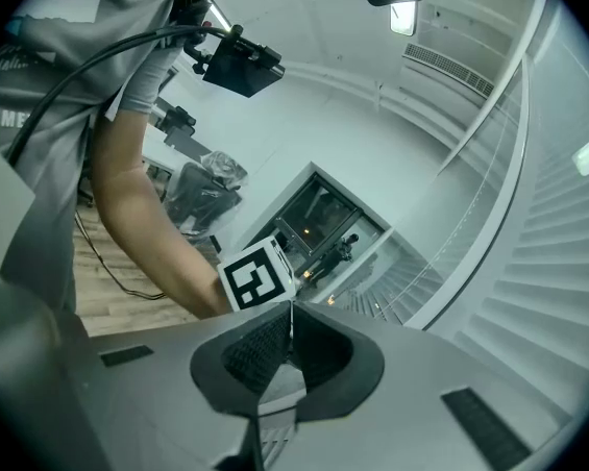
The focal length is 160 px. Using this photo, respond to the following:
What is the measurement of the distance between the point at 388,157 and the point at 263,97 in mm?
2643

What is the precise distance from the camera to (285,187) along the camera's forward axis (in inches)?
82.10

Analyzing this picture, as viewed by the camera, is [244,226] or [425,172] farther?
[244,226]

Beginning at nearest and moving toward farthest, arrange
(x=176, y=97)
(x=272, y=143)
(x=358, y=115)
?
1. (x=358, y=115)
2. (x=272, y=143)
3. (x=176, y=97)

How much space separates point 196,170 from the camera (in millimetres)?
993

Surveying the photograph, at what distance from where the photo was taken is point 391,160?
164.4 cm

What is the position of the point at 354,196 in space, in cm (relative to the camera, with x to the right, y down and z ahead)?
(73.9, -47.3, 181.2)

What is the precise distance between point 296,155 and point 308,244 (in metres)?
1.270

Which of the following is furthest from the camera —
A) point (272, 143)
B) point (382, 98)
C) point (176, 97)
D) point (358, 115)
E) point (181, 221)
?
point (176, 97)

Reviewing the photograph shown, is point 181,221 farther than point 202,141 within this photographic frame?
No

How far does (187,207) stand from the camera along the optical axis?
1.115 metres

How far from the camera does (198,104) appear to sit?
316.6 cm

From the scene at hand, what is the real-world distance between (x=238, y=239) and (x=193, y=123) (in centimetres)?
263.6

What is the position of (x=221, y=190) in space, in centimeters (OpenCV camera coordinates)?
(-58.6, -35.9, 116.4)

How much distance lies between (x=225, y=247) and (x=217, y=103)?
3514 mm

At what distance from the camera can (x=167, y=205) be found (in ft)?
3.545

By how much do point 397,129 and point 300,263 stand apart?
7.495ft

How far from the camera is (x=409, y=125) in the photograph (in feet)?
5.097

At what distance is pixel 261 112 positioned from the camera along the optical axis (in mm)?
2397

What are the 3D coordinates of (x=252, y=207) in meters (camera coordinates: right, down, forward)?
(-0.606, -0.398, 2.215)

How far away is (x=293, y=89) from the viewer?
2257 mm

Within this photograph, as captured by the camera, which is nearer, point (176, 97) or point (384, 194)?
point (384, 194)

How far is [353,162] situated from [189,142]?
2220 millimetres
